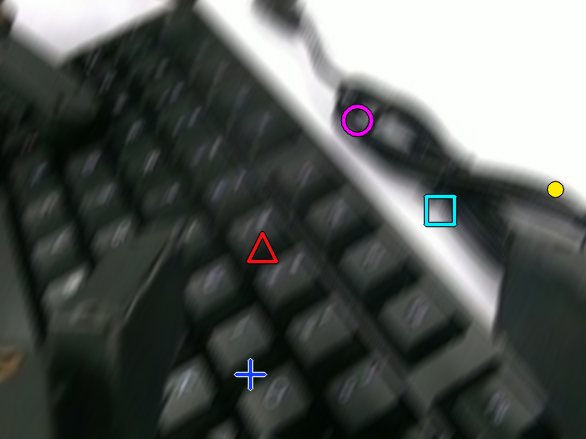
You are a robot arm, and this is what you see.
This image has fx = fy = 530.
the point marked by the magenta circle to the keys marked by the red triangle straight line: 67 millimeters.
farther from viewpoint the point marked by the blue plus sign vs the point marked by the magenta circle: The point marked by the magenta circle.
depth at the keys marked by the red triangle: 153 millimeters.
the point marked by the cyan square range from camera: 176 millimeters.
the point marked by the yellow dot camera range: 160 millimeters.
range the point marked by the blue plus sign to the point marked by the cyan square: 84 millimeters.
